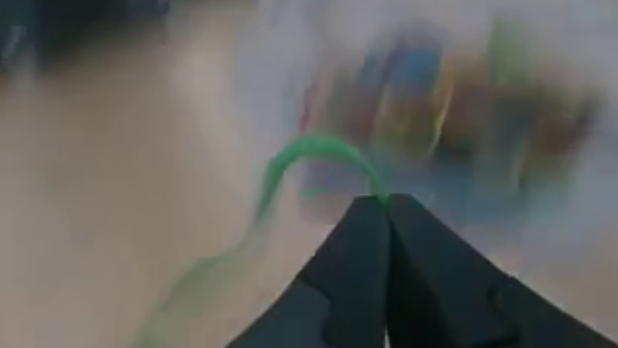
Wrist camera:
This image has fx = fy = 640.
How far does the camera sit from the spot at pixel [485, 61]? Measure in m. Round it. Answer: 0.40 m
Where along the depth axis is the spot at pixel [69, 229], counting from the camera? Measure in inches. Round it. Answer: 13 in
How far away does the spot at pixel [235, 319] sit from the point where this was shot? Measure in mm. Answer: 309 mm
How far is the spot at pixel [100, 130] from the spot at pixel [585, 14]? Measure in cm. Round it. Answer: 33 cm
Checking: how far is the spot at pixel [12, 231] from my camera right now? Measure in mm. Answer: 343 mm
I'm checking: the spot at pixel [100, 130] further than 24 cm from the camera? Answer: yes
